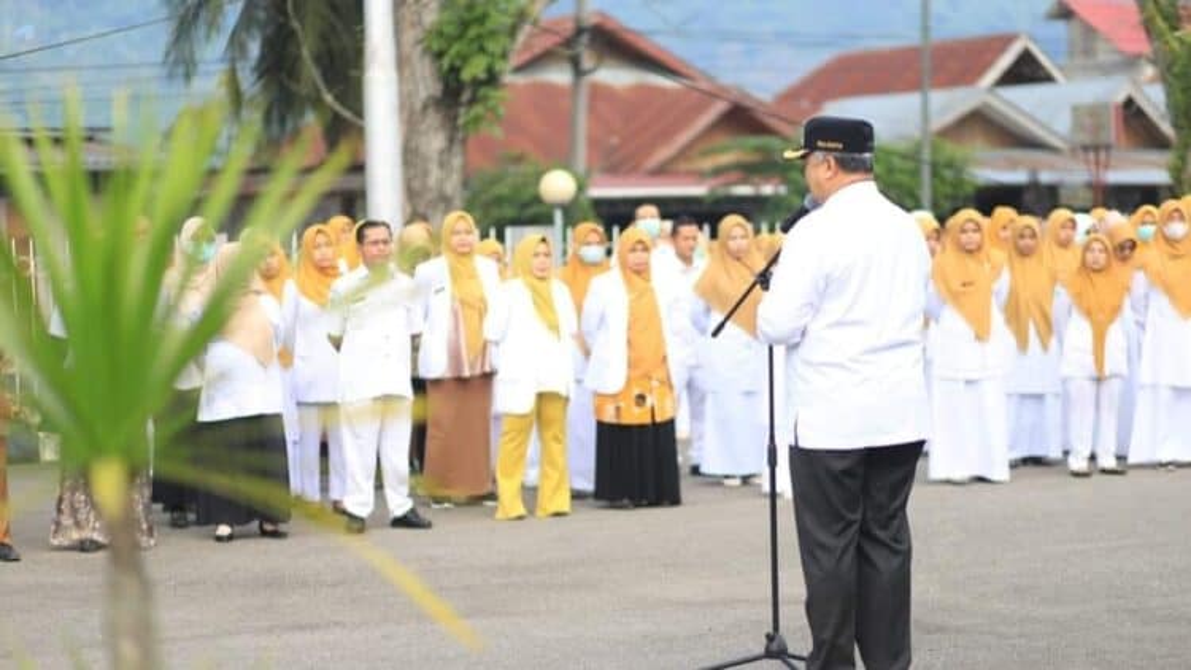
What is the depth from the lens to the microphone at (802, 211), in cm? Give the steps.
Edge pixels: (815, 197), (782, 233)
Actual size parallel to the image plane ≈ 16.1 cm
Size in the image = √((815 - 782)² + (233 - 197)²) = 49 px
Focal length ≈ 2360 px
Depth = focal length × actual size / size in the image = 2360 × 16.1 / 49 = 775.4 cm
